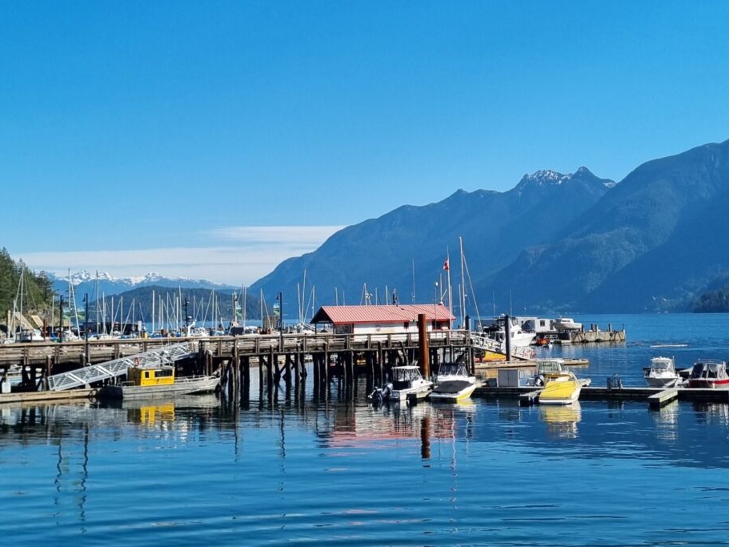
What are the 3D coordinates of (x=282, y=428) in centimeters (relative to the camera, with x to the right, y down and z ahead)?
(-514, 973, 5605)

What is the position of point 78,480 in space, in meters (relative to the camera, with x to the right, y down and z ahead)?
(-12.32, 8.91, 38.25)

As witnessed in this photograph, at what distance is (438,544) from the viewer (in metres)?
27.6

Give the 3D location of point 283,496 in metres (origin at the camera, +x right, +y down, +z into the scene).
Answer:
(-3.14, 8.65, 34.61)

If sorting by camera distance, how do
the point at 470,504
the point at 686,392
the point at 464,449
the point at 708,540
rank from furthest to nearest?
the point at 686,392
the point at 464,449
the point at 470,504
the point at 708,540

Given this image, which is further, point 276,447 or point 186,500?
point 276,447

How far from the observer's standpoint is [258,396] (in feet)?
255

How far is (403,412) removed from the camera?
210ft

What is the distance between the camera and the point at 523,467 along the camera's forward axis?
133 feet

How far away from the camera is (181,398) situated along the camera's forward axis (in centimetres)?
7202

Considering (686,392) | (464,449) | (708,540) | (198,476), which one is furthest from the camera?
(686,392)

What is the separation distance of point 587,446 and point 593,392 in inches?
952

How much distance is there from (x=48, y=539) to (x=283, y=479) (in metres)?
11.8

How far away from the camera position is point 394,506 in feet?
107

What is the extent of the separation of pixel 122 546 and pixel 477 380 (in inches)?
2039

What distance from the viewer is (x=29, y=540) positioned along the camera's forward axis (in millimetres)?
28521

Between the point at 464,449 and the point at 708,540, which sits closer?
the point at 708,540

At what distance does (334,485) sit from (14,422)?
98.5ft

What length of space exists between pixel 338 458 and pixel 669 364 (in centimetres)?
4086

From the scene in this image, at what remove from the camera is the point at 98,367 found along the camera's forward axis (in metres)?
72.7

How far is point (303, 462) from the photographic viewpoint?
4243cm

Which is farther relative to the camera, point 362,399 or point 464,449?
point 362,399

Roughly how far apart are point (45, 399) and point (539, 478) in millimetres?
43693
